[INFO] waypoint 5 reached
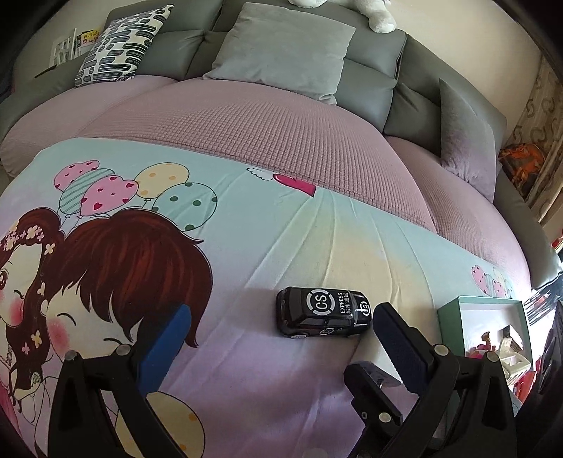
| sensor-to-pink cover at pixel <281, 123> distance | 34.8 cm |
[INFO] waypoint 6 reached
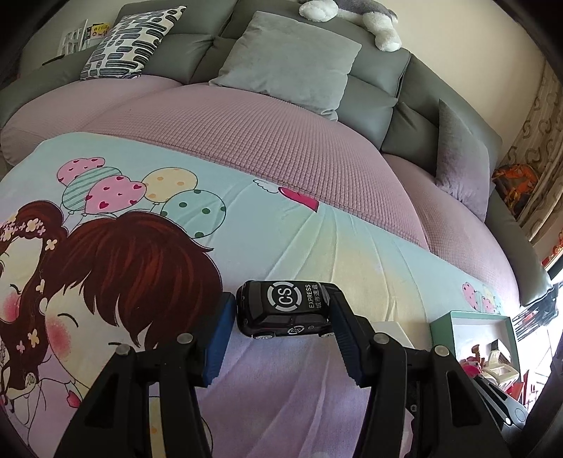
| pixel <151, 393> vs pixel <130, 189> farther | pixel <130, 189> |
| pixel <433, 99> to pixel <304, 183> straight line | 87.7 cm |
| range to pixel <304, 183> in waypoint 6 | 29.6 cm |
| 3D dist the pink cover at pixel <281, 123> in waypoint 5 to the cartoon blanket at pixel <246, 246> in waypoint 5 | 28.5 cm |
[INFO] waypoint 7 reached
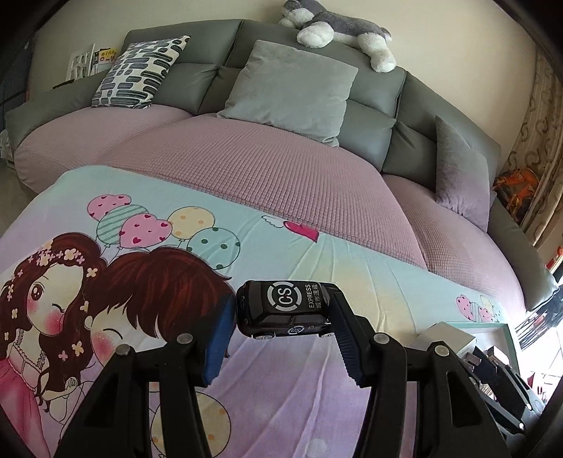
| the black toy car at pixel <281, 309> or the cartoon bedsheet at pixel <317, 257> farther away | the cartoon bedsheet |
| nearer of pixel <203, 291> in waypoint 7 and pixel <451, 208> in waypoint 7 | pixel <203, 291> in waypoint 7 |
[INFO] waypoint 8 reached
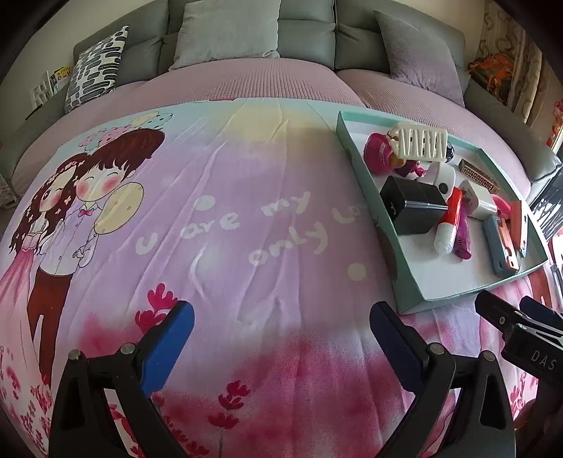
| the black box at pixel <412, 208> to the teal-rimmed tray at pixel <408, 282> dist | 5.0 cm |
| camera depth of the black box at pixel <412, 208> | 12.7 cm |
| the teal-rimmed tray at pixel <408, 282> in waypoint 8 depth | 11.5 cm |
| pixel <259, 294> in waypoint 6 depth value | 10.9 cm |
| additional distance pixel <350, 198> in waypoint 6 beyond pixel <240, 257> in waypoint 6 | 14.8 cm |
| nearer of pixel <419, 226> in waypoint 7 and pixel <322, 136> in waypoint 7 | pixel <419, 226> in waypoint 7 |
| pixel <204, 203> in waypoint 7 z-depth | 27.8 cm |
